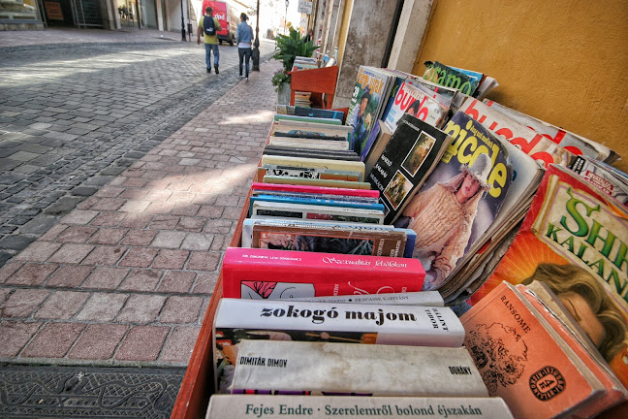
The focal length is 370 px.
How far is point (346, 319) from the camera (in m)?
0.351
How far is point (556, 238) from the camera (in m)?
0.350
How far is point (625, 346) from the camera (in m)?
0.292
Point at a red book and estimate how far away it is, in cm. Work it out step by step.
Pixel: (315, 274)
Edges: (222, 271), (423, 274)
Size in pixels = √((423 - 222)² + (274 - 271)²) = 201 px
Real size ≈ 21.5 cm
Depth = focal length · real size / size in pixels = 370 · 21.5 / 201 = 39.6 cm
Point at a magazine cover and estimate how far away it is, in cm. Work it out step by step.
Pixel: (456, 199)
Edges: (423, 288), (486, 129)
Size in pixels = √((486 - 423)² + (288 - 129)²) = 171 px
Real size ≈ 21.8 cm
Depth = focal length · real size / size in pixels = 370 · 21.8 / 171 = 47.2 cm
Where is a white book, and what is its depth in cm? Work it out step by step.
Pixel: (356, 369)
Edges: (235, 365), (480, 376)
Size in pixels = √((480 - 235)² + (376 - 365)²) = 245 px
Real size ≈ 21.0 cm
Depth = focal length · real size / size in pixels = 370 · 21.0 / 245 = 31.7 cm
